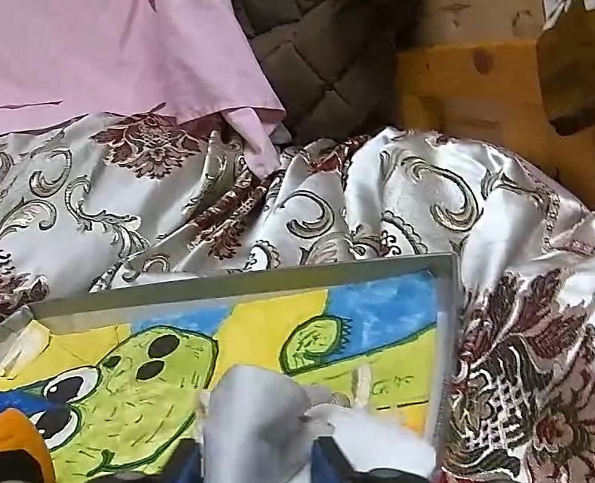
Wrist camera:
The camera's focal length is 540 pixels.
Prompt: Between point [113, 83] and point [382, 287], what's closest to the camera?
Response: Point [382, 287].

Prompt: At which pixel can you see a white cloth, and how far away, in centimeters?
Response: [250, 435], 12.6 centimetres

